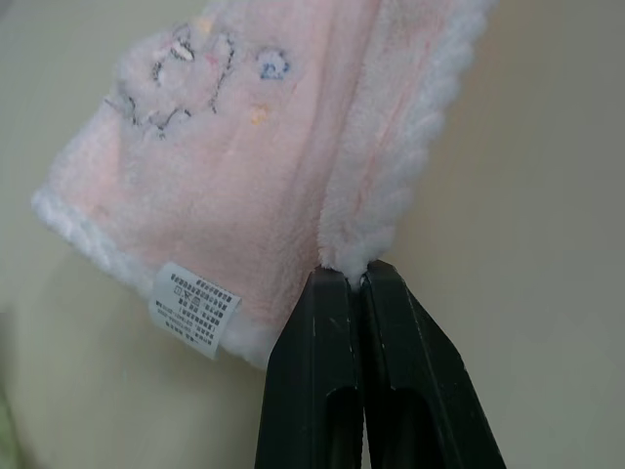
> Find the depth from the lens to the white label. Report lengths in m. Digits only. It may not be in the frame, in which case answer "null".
0.104
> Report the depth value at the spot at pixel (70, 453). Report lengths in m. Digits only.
0.154
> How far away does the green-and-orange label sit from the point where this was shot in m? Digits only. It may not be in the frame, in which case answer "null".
null
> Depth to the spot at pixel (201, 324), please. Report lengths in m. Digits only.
0.102
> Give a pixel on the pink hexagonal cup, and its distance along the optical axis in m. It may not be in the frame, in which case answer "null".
null
